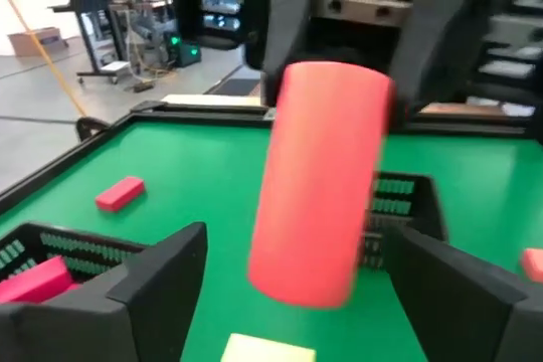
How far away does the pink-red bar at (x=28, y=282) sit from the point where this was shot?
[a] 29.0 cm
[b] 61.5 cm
a

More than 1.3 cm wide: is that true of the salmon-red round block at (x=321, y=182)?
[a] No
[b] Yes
b

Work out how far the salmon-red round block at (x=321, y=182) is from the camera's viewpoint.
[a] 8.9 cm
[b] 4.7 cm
a

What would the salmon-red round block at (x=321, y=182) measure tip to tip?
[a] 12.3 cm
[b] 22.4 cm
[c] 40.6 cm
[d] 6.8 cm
d

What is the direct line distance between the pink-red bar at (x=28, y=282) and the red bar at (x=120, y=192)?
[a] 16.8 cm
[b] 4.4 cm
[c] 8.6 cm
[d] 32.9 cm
a

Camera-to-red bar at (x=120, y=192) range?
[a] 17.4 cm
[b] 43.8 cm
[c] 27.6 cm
b

